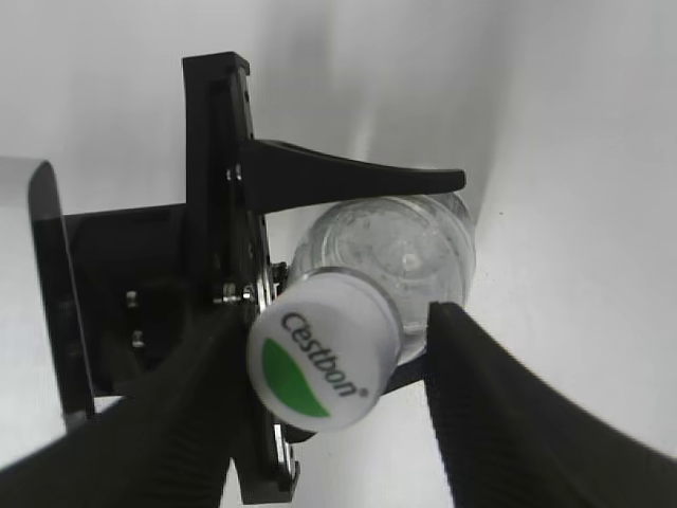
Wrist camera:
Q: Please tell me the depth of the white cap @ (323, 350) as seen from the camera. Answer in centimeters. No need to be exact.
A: approx. 11 cm
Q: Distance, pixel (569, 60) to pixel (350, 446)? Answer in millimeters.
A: approx. 237 mm
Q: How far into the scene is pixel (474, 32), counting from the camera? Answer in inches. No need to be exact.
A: approx. 10 in
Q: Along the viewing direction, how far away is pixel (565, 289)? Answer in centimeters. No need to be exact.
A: approx. 26 cm
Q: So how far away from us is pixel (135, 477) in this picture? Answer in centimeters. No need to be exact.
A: approx. 6 cm
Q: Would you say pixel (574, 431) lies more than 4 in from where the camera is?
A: no
